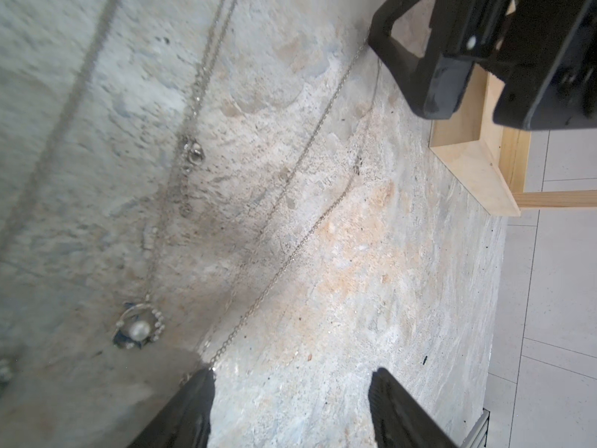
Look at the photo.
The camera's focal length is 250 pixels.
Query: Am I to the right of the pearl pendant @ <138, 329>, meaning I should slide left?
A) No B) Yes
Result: B
